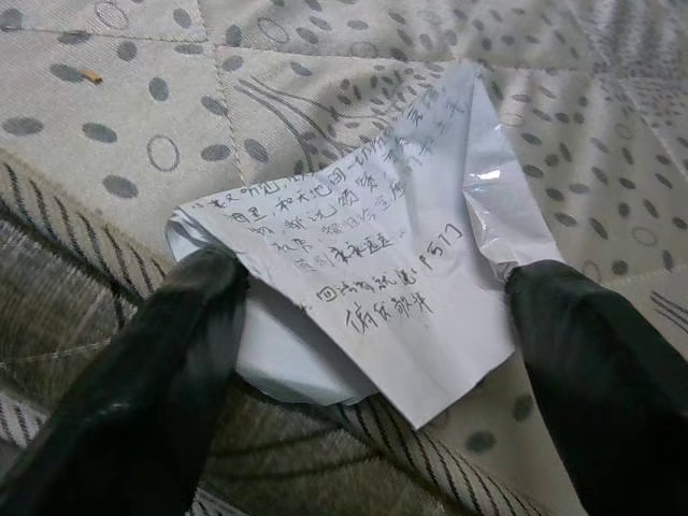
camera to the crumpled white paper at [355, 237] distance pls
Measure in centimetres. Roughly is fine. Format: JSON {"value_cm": 11}
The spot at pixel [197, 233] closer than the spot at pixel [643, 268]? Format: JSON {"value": true}
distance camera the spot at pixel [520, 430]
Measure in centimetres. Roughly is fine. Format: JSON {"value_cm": 11}
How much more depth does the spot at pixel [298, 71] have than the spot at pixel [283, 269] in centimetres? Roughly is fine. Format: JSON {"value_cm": 5}
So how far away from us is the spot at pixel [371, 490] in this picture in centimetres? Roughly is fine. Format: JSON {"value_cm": 10}
